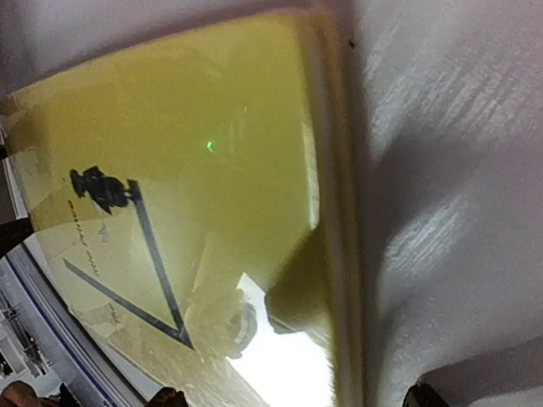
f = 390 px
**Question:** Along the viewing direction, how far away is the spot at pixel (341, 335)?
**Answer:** approximately 8.8 cm

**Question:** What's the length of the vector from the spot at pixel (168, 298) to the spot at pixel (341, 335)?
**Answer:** approximately 6.6 cm

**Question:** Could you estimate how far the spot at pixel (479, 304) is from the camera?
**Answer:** approximately 7.0 cm

